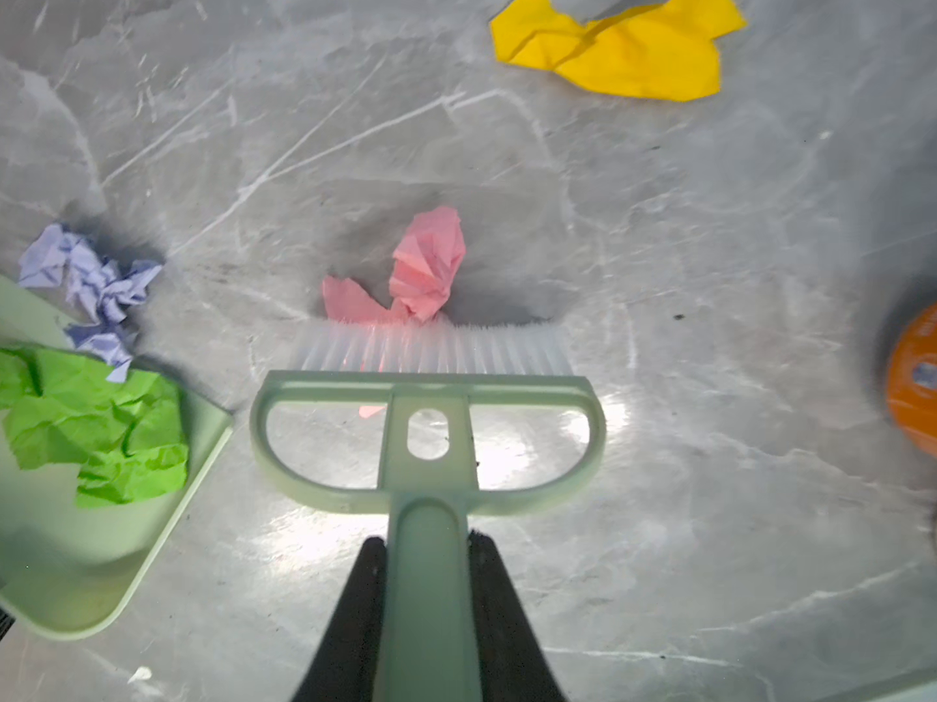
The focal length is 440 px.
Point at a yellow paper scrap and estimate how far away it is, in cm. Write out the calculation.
Location: (644, 53)
Opposite edges: (496, 57), (730, 32)
Apparent span = sqrt((730 - 496)^2 + (57 - 32)^2) = 235 px
Real span ≈ 8.5 cm
Depth = focal length * real span / apparent span = 440 * 8.5 / 235 = 15.9 cm
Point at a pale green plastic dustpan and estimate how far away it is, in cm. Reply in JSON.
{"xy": [49, 558], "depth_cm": 21.2}
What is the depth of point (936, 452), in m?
0.16
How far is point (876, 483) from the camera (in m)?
0.18
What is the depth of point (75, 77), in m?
0.18
